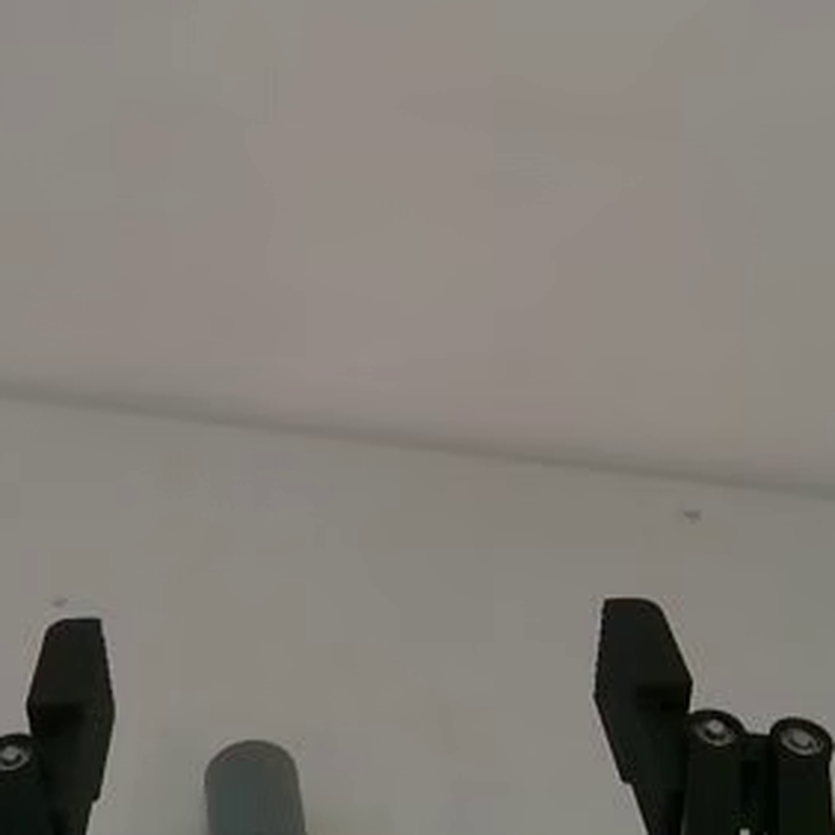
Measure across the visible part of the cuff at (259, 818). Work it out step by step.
Physical size ≈ 2.7 cm
Endpoints: (207, 827), (304, 812)
Size in pixels = √((304 - 207)² + (827 - 812)²) = 98 px
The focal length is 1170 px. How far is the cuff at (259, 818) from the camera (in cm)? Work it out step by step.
Distance from the camera = focal length · physical size / size in pixels = 1170 · 2.7 / 98 = 32.2 cm
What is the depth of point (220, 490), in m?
0.485
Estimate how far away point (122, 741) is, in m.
0.371
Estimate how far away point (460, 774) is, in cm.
36.4
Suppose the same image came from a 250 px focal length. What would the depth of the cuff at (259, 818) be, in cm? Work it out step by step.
Distance from the camera = focal length · physical size / size in pixels = 250 · 2.7 / 98 = 6.9 cm
